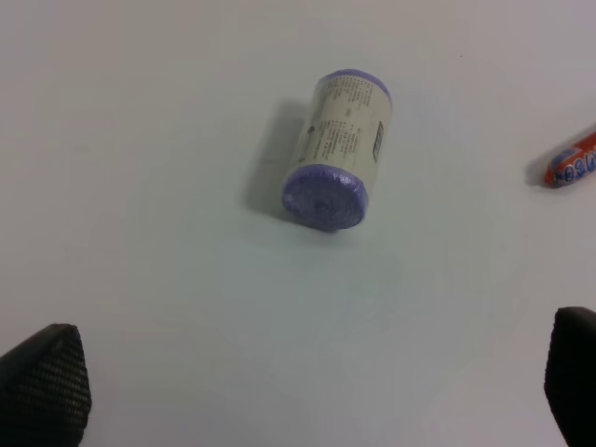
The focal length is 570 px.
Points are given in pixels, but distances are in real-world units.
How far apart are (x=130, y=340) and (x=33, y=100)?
22.8cm

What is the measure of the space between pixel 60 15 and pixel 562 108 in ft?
1.503

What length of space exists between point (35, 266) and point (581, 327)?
36.4cm

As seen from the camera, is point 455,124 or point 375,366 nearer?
point 375,366

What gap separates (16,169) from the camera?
427 millimetres

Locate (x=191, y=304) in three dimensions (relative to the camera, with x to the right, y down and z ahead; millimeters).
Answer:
(-74, 53, 383)

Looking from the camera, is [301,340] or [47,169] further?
[47,169]

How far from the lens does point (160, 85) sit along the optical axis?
485 millimetres

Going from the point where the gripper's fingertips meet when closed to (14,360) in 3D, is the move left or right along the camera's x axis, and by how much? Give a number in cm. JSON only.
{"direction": "left", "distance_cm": 5.3}

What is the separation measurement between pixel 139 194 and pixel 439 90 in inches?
10.88

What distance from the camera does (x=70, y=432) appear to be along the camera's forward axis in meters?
0.113

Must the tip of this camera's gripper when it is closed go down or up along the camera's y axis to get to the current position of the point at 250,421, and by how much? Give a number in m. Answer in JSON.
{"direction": "down", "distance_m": 0.091}

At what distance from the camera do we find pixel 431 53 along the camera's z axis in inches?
21.12

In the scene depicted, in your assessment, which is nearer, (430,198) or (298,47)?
(430,198)

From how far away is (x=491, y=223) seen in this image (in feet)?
1.443

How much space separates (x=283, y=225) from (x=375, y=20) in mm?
253

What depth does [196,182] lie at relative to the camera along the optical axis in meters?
0.436

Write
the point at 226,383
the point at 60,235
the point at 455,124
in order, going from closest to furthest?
1. the point at 226,383
2. the point at 60,235
3. the point at 455,124

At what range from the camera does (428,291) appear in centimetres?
40.3

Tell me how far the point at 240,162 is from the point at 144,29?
0.173 meters

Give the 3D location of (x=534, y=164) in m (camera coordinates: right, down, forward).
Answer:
(0.193, -0.050, 0.475)

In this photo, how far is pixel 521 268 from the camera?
1.378 ft

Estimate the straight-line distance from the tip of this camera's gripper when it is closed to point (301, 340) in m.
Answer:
0.260

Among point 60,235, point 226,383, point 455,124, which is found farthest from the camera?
point 455,124

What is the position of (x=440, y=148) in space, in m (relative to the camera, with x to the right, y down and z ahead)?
(0.117, -0.064, 0.476)

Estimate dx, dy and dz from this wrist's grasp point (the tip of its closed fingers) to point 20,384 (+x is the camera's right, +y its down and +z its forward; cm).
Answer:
(-5.0, -0.1, -2.4)

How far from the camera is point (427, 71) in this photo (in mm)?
523
